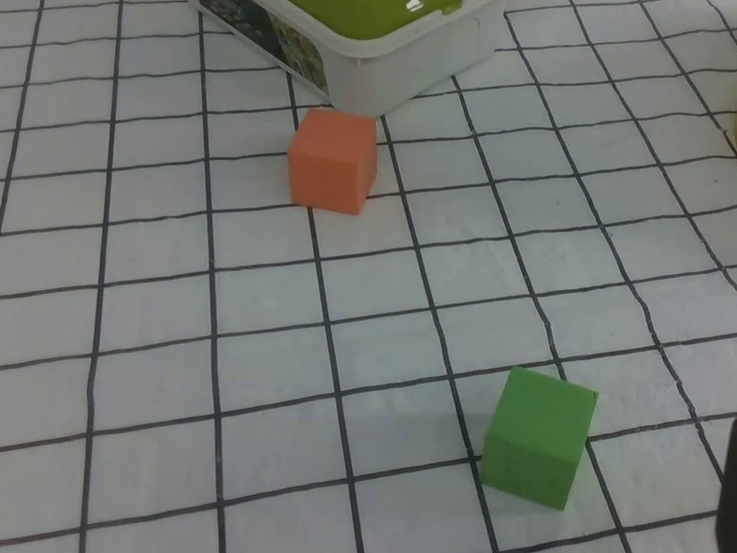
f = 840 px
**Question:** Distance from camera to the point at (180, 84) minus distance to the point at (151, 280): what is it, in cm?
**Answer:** about 10.5 centimetres

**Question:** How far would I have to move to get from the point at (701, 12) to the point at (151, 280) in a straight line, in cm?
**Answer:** about 42.2 centimetres

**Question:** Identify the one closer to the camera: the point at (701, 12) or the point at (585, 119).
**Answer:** the point at (585, 119)

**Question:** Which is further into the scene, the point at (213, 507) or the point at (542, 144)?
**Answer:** the point at (542, 144)

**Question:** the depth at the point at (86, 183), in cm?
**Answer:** about 44.9 centimetres

